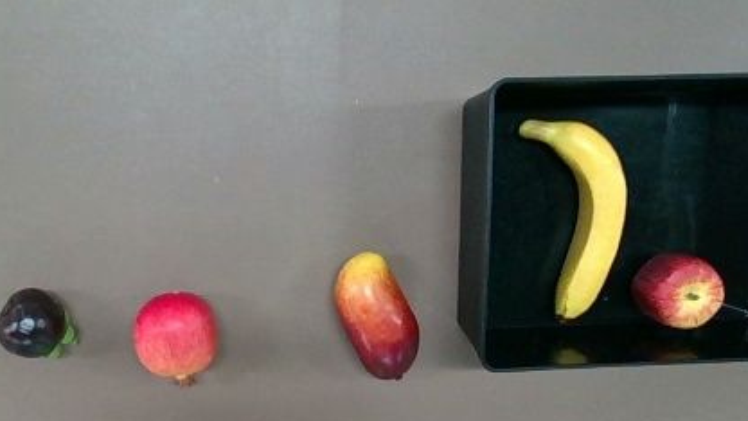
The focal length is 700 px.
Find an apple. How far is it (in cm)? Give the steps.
Position in the image: (680, 290)
Endpoints: (649, 260), (707, 319)
Span in pixels = sqrt((707 - 649)^2 + (319 - 260)^2) = 83 px
Actual span ≈ 7.1 cm
Distance = focal length * actual span / span in pixels = 700 * 7.1 / 83 = 59.9 cm
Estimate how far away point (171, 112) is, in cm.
62.7
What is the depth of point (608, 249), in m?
0.63
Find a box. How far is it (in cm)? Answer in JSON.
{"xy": [730, 159], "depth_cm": 65.6}
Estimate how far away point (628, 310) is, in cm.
68.6
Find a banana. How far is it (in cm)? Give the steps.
Position in the image: (587, 152)
Endpoints: (565, 120), (599, 291)
Span in pixels = sqrt((599 - 565)^2 + (291 - 120)^2) = 174 px
Actual span ≈ 16.1 cm
Distance = focal length * actual span / span in pixels = 700 * 16.1 / 174 = 64.8 cm
